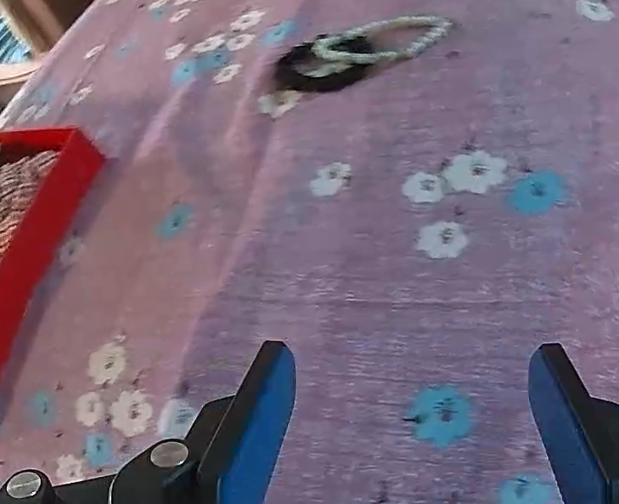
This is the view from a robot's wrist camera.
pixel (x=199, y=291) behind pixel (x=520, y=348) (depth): 78 mm
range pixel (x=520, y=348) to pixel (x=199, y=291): 149 mm
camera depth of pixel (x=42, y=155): 326 mm
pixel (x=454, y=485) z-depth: 157 mm
